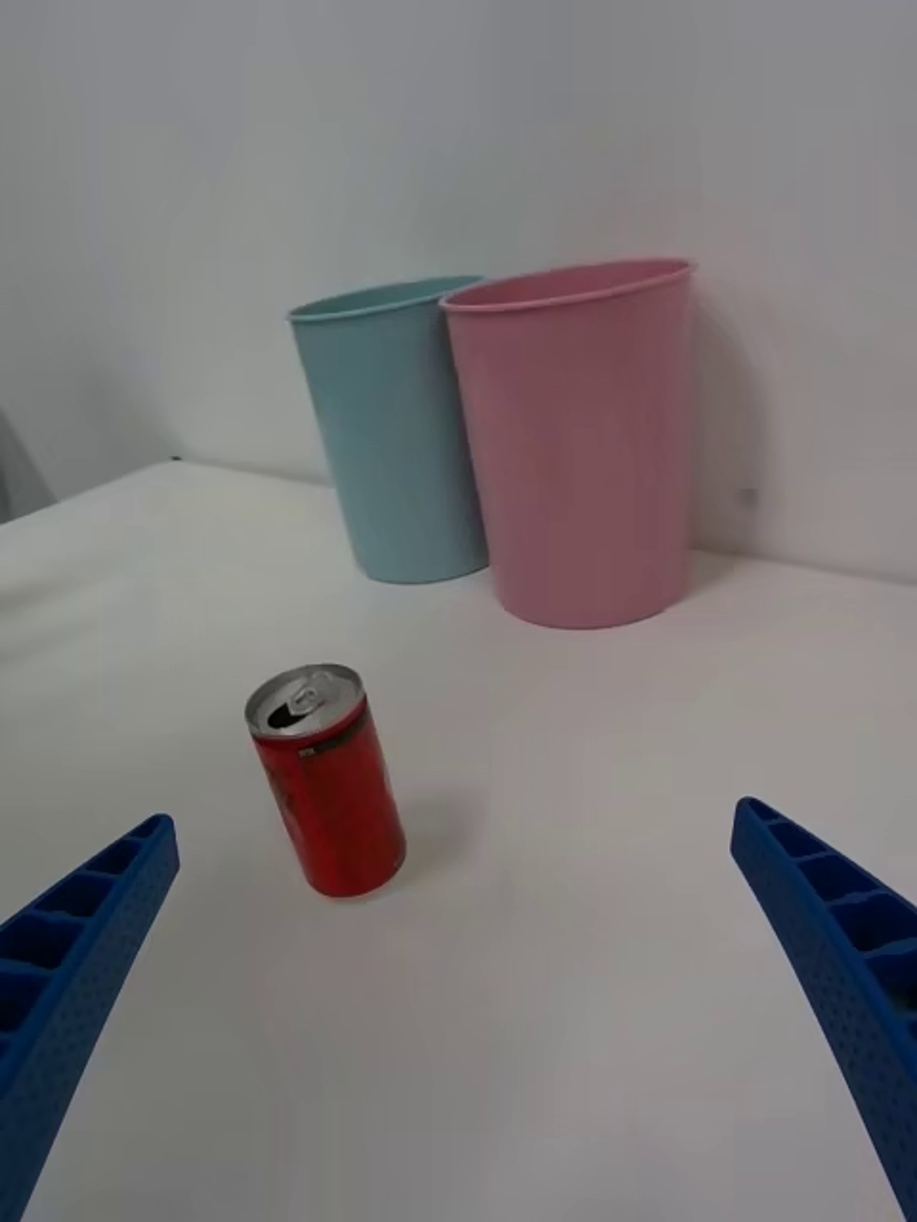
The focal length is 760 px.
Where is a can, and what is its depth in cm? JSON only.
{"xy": [329, 778], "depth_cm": 31.7}
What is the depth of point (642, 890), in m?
0.33
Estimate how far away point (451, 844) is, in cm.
37.4
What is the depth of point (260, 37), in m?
0.67
